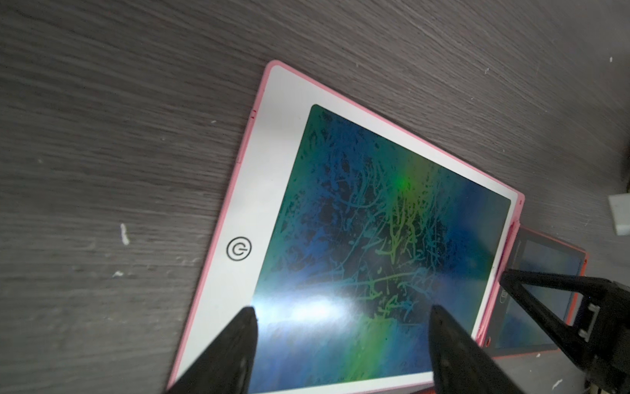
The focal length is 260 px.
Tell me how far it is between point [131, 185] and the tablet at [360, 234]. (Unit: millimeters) 131 millimeters
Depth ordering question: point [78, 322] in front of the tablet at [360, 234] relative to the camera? yes
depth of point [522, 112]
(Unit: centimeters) 23.6 centimeters
